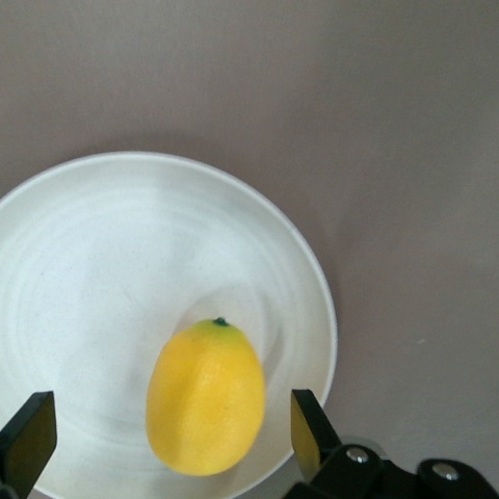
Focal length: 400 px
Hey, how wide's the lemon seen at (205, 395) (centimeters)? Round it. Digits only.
6
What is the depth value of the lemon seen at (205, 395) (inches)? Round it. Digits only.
7
